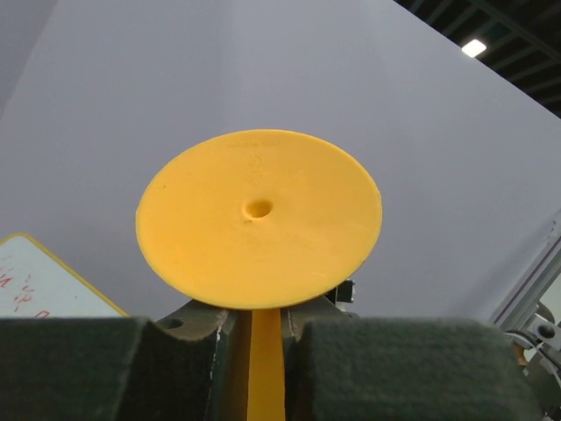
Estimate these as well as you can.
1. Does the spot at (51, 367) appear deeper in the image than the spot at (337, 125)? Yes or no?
no
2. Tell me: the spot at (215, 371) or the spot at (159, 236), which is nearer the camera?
the spot at (215, 371)
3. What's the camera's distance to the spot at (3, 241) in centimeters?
59.3 cm
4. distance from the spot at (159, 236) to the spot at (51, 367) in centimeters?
7.3 cm
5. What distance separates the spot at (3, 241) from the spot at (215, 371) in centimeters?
71.2 cm
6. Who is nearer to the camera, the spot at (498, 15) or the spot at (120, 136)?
the spot at (120, 136)
